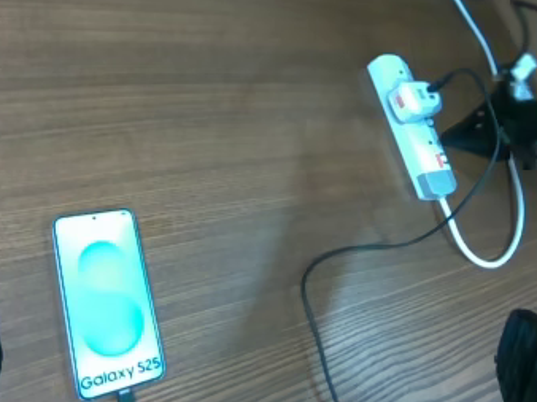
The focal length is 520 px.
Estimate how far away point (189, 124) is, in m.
0.54
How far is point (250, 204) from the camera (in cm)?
53.4
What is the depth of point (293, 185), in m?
0.57
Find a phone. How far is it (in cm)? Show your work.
Position in the image: (116, 350)
Opposite edges: (92, 213), (122, 388)
Size in the image = sqrt((122 - 92)^2 + (388 - 213)^2) = 178 px
True size ≈ 14.4 cm
Depth = focal length * true size / size in the image = 520 * 14.4 / 178 = 42.1 cm
